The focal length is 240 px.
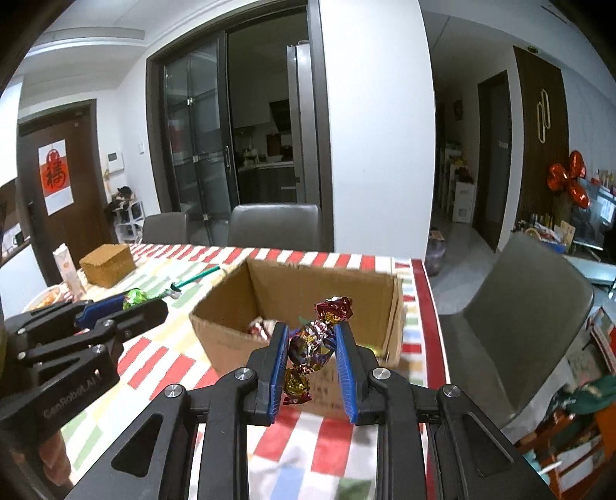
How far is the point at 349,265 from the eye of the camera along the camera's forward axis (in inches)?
24.79

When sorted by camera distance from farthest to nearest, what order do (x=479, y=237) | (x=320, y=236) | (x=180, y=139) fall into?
(x=479, y=237) > (x=180, y=139) > (x=320, y=236)

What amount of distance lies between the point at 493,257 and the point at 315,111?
229.8 cm

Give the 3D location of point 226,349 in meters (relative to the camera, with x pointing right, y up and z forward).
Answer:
(-0.096, -0.095, 0.243)

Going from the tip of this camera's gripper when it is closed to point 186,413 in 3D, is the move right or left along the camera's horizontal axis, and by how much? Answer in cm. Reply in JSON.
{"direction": "left", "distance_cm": 4.3}

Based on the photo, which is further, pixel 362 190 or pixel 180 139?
pixel 180 139

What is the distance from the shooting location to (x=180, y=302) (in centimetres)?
51.6

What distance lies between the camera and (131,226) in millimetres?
1753

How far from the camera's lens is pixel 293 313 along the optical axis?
0.383m

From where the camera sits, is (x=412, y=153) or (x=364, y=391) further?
(x=412, y=153)

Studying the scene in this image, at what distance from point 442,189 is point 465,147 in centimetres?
85.4

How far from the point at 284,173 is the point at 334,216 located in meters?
2.293

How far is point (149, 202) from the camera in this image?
1.810 metres

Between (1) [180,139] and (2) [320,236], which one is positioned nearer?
(2) [320,236]

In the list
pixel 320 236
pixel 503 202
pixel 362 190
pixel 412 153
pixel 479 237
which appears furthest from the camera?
pixel 479 237

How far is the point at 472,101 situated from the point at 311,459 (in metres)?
3.997

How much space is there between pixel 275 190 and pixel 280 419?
3.585 meters

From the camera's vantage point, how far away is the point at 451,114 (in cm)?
296.4

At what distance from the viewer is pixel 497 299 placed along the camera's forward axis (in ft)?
1.793

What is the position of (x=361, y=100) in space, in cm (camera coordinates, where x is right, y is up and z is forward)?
(26.9, 89.4, 104.3)

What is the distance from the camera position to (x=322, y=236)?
2.712 feet

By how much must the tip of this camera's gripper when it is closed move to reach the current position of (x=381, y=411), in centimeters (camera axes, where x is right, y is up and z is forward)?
(2.2, -1.1, -6.5)

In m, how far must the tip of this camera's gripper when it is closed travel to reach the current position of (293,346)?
0.021

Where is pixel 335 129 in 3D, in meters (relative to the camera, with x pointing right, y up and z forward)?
(0.135, 0.755, 1.169)

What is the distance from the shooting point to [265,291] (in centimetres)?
38.0

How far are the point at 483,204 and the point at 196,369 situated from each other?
11.304 feet

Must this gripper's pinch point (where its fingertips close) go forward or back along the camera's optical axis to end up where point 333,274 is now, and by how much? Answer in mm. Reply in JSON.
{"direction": "forward", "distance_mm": 193}
